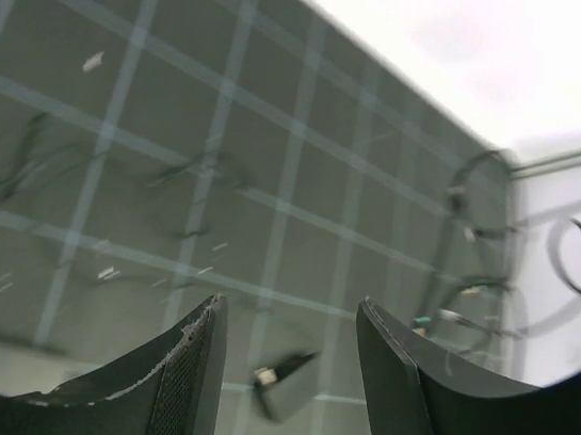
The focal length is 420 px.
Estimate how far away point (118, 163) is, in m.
0.396
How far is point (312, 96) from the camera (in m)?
0.554
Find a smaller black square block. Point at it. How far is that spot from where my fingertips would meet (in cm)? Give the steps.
Where the fingertips would meet: at (292, 309), depth ≈ 14.9 cm
Smaller black square block: at (291, 387), depth ≈ 45.7 cm
Forward = object depth − fingertip depth = 45.7 − 14.9 = 30.8 cm
Right of the fingertips ≈ -0.8 cm
Down from the fingertips ≈ 12.3 cm
Straight-line distance = √(forward² + right² + down²) = √(30.8² + (-0.8)² + 12.3²) = 33.2 cm
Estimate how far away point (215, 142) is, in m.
0.461
